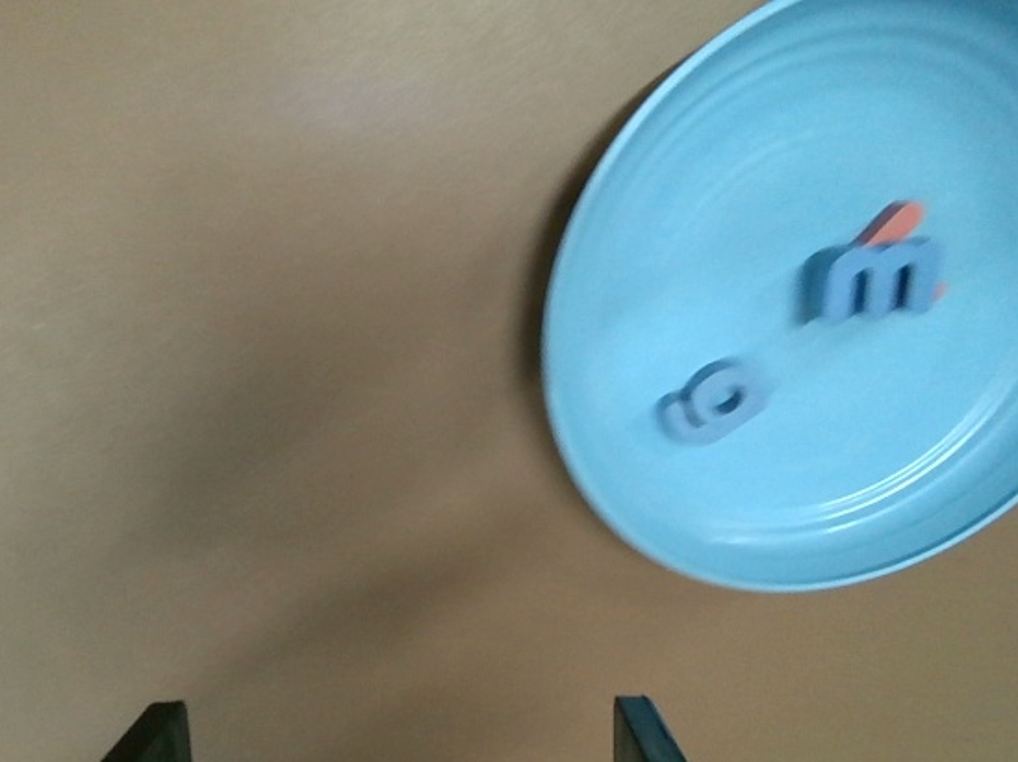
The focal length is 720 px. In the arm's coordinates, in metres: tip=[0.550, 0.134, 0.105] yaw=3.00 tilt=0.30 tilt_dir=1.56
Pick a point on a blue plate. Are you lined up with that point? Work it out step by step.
Blue plate: pixel (889, 436)
Going straight down, the gripper lands at: (405, 490)
Error right in the image ≈ 0.178 m
Error up in the image ≈ 0.017 m
Image right, in the arm's axes = (cos(yaw), sin(yaw)) = (cos(3.00), sin(3.00)) = (-0.990, 0.141)
Image up, in the arm's axes = (-sin(yaw), cos(yaw)) = (-0.141, -0.990)
Move = error right · image right + error up · image up = 0.178 · (-0.990, 0.141) + 0.017 · (-0.141, -0.990) = (-0.179, 0.008) m
Goal = tip + move = (0.550, 0.134) + (-0.179, 0.008) = (0.371, 0.142) m
Length of the move = √((-0.179)² + 0.008²) = 0.179 m
Lined up (within 0.02 m)? 0.179 ≥ 0.02, so no
